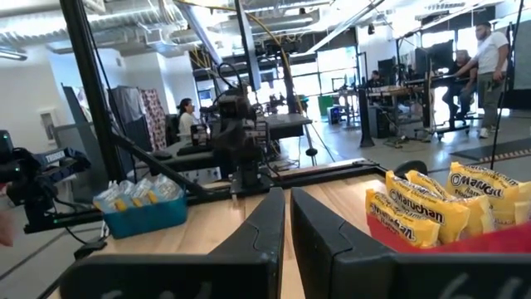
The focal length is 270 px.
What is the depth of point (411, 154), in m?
3.735
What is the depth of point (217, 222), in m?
0.636
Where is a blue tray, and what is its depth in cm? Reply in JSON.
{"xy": [150, 218], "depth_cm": 62.5}
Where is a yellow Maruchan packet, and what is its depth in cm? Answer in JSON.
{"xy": [416, 228], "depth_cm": 31.8}
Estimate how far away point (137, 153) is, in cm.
73.1
